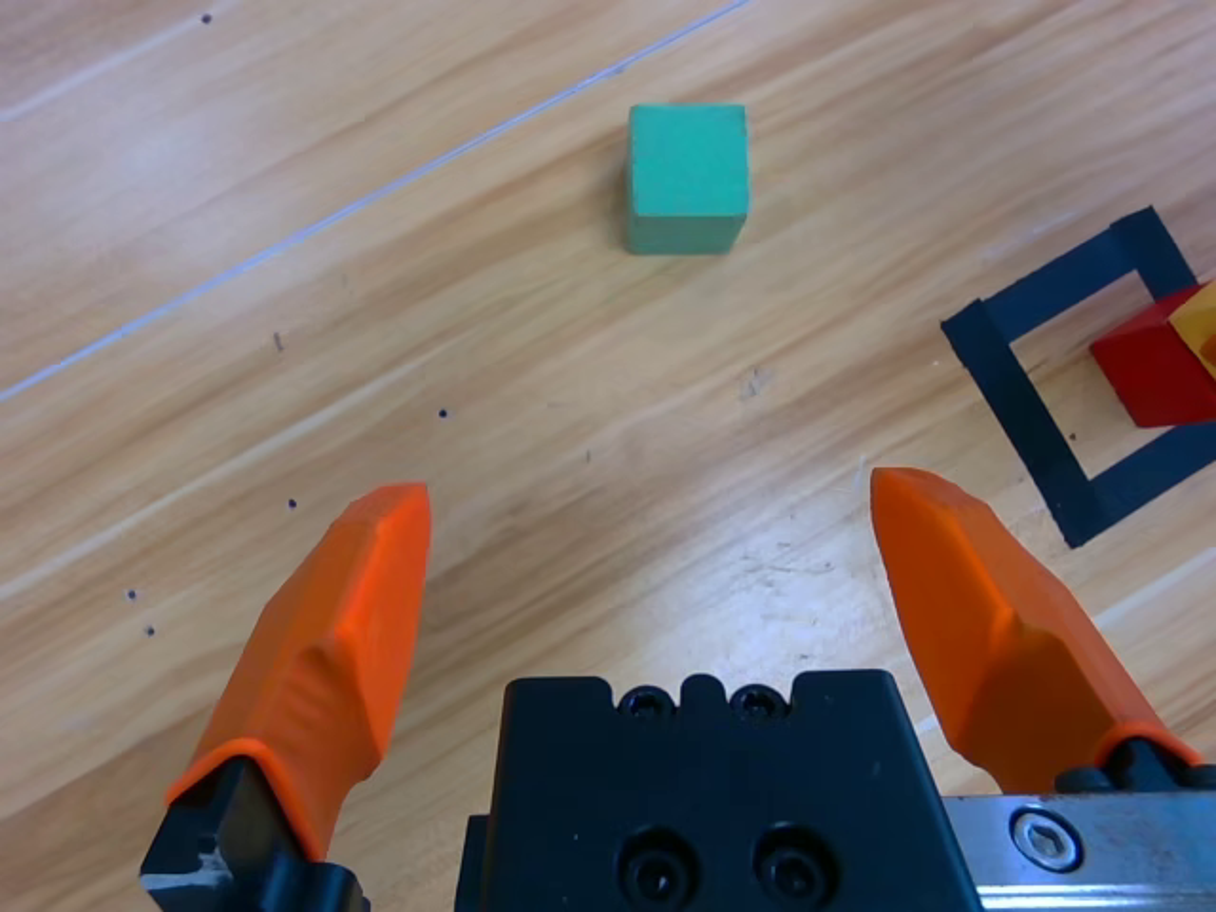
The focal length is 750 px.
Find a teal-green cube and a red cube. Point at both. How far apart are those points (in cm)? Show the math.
Teal-green cube: at (688, 177), depth ≈ 25.6 cm
Red cube: at (1150, 361), depth ≈ 27.4 cm
Offset across the image ≈ 18.4 cm
Depth offset = 27.4 - 25.6 = 1.8 cm
Straight-line distance = sqrt(offset across the image^2 + depth offset^2) = sqrt(18.4^2 + 1.8^2) = 18.5 cm
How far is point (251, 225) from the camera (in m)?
0.29
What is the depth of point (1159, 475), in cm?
29.5
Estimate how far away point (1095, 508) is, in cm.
29.4
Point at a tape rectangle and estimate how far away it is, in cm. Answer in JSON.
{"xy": [1007, 392], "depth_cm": 29.6}
